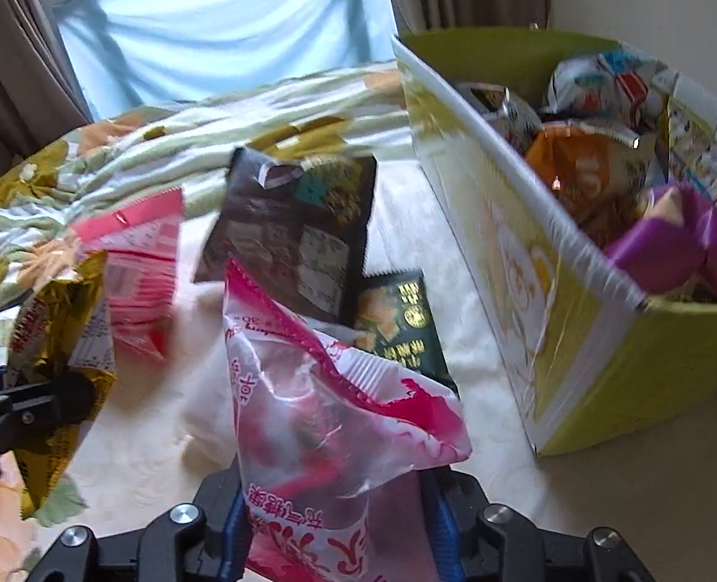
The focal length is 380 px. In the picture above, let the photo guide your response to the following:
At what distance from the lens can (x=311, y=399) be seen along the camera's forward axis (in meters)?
0.089

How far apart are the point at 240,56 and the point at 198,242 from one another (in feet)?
4.255

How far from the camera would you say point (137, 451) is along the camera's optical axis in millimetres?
197

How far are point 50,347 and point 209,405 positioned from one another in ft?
0.293

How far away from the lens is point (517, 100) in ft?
0.808

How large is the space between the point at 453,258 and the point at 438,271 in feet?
0.057

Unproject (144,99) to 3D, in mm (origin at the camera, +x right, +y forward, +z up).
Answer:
(-852, 1244, 825)

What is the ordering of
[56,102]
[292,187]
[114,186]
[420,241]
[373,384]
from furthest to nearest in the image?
1. [56,102]
2. [114,186]
3. [420,241]
4. [292,187]
5. [373,384]

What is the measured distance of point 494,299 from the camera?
0.194 m

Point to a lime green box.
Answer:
(679, 356)

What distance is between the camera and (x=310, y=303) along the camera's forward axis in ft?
0.744

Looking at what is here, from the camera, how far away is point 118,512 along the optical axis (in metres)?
0.170

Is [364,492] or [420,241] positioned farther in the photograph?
[420,241]

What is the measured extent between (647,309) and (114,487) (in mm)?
279

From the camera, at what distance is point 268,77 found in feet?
4.297

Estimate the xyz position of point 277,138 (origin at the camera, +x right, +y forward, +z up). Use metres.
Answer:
(-0.174, 0.786, 0.343)

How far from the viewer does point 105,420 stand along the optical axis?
0.704ft

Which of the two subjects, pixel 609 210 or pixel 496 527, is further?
pixel 609 210
